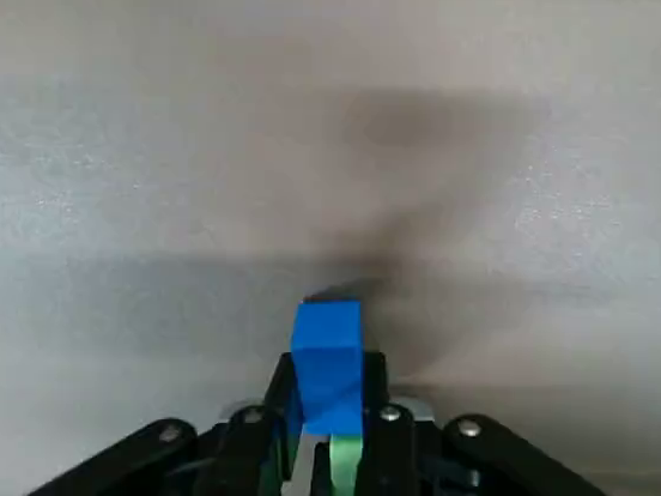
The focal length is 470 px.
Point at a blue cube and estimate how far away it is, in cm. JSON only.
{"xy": [328, 358], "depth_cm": 12.3}
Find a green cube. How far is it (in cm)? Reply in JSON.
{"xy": [343, 460], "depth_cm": 13.8}
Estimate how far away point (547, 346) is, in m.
0.15
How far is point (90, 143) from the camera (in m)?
0.12
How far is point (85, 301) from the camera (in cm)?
14.8
